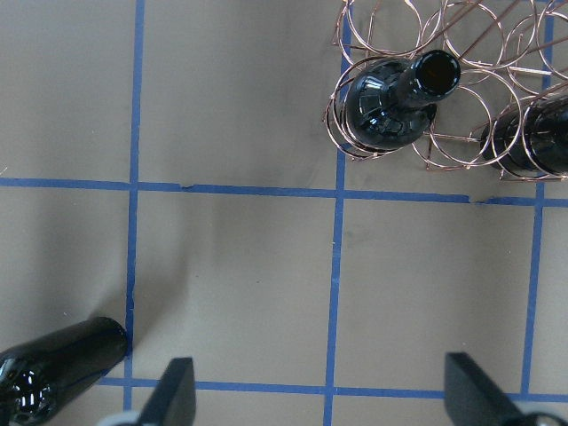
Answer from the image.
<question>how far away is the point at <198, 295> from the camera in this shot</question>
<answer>49.4 centimetres.</answer>
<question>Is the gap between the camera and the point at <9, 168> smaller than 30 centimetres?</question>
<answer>No.</answer>
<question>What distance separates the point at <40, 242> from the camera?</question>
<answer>49.1 centimetres.</answer>
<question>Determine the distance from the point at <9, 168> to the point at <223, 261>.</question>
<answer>27.6 centimetres.</answer>
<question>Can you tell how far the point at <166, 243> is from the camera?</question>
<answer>49.1 centimetres.</answer>
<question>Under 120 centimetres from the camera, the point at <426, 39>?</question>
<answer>Yes.</answer>
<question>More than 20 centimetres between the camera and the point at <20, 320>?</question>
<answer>Yes.</answer>
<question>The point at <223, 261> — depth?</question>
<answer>49.2 centimetres.</answer>
